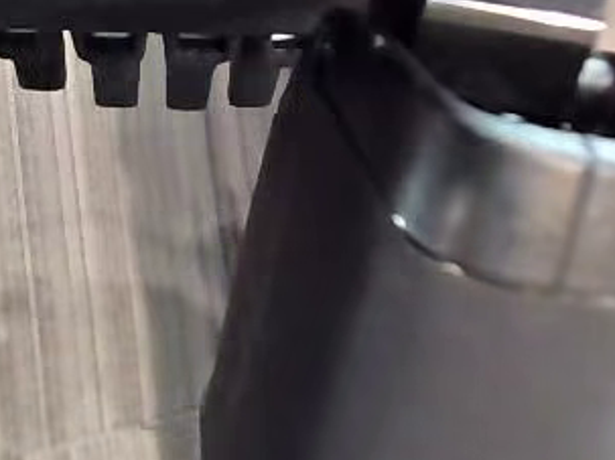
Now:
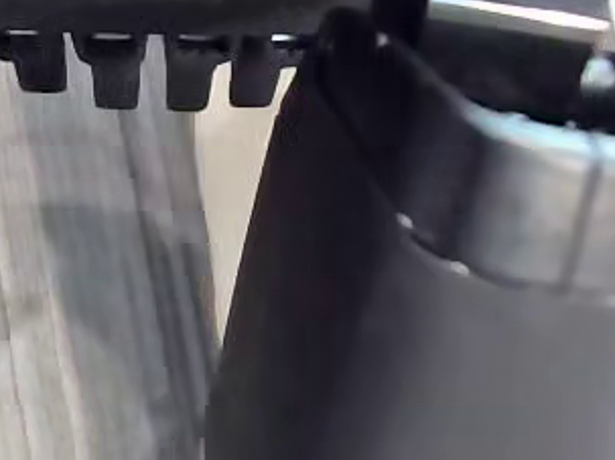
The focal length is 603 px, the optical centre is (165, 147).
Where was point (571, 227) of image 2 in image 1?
moved
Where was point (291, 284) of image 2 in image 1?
on the gripper
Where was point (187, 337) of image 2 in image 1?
hidden
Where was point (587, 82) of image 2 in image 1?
on the gripper
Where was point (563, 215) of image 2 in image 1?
moved
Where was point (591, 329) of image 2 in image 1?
moved
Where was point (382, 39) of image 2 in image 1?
on the gripper
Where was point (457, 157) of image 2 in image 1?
on the gripper
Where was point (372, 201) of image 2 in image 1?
on the gripper
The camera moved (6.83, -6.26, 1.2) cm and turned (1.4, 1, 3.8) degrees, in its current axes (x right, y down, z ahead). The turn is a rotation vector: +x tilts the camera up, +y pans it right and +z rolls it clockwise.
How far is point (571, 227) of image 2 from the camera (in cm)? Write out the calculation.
In image 1: it moved, so can't triangulate
Depth ≈ 4.4 cm
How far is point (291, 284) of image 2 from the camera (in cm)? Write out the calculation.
In image 1: it moves with the camera, so can't triangulate
Depth ≈ 5.9 cm
